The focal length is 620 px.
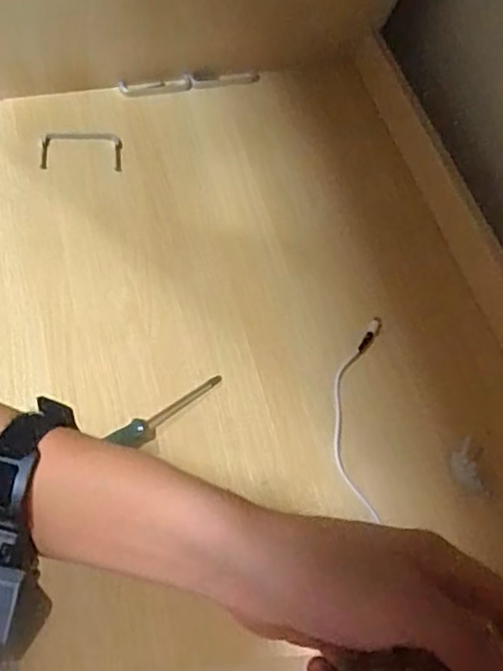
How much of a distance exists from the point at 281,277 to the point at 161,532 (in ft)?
1.642

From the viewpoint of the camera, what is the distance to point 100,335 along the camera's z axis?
69.3cm

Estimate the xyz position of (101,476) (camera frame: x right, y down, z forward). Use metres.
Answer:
(-0.072, 0.064, 0.297)

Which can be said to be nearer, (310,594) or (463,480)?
(310,594)

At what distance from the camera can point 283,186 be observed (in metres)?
0.808

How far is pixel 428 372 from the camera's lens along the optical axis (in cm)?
76.5

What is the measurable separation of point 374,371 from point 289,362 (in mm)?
95

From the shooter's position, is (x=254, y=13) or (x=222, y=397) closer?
(x=222, y=397)

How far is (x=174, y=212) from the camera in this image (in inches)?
29.63

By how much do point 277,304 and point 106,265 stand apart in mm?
206

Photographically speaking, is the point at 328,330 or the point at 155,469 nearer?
the point at 155,469

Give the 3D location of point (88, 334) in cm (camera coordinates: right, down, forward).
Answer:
(-18.5, -0.2, 69.2)

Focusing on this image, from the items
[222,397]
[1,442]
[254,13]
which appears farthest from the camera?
[254,13]

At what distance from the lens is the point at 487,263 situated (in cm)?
79.7

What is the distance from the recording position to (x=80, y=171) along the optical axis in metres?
0.740

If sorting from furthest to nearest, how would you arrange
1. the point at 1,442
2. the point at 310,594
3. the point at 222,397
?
the point at 222,397 > the point at 1,442 > the point at 310,594

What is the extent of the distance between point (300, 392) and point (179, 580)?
0.428 meters

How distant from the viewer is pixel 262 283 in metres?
0.746

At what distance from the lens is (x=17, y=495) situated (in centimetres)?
29.6

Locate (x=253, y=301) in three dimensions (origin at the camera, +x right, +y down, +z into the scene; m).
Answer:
(-0.001, -0.043, 0.734)

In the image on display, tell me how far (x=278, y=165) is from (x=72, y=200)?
0.277 meters

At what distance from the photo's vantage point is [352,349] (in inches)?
29.16

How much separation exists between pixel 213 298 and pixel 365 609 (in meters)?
0.487
